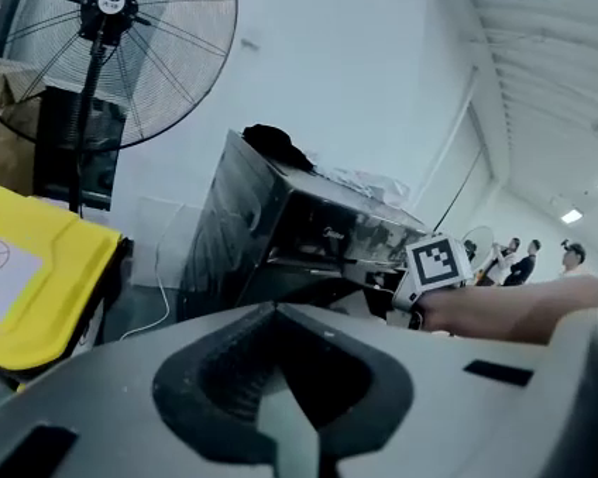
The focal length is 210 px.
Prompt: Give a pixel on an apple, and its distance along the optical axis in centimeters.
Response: This image doesn't seem to have an apple in it.

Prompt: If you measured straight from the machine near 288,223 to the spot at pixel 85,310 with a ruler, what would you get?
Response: 41.0 cm

